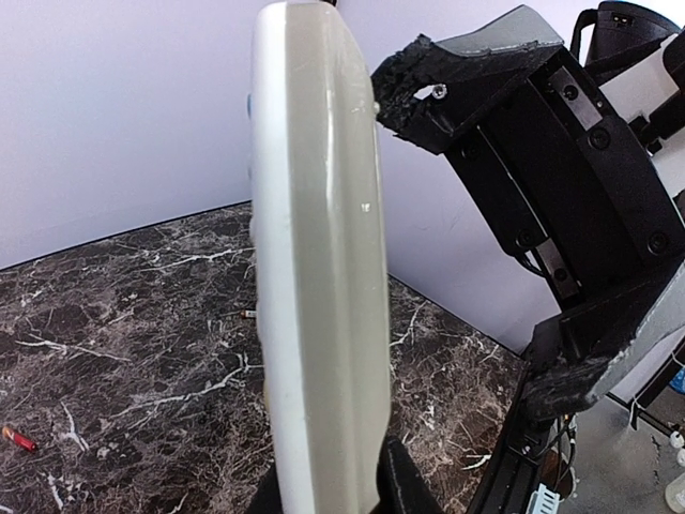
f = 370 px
Prompt: From the camera, how far is the spot at [607, 411]?
Response: Approx. 53.8 cm

Prompt: Which has the lower depth value, the spot at [437, 169] or the spot at [44, 342]?
Response: The spot at [44, 342]

Prompt: For this image, is the spot at [611, 420] less than 40 cm away from the camera? Write 1 for yes and 0 for no.
Response: 0

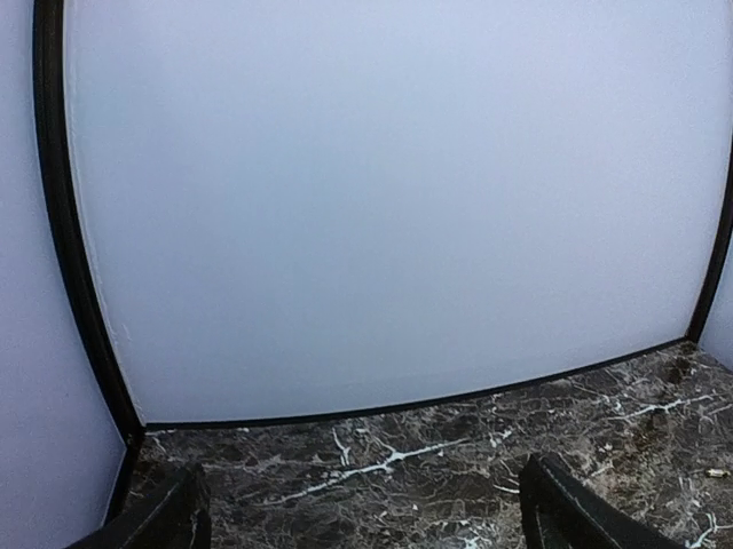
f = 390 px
Prompt: From the camera, how far is the spot at [116, 427]?
Response: Approx. 49.7 cm

Prompt: Which has the lower depth value, the spot at [574, 295] or the spot at [298, 25]?
Response: The spot at [298, 25]

Prompt: For this image, is the spot at [485, 94] less than 30 cm away from the camera? Write 1 for yes and 0 for no.
Response: 0

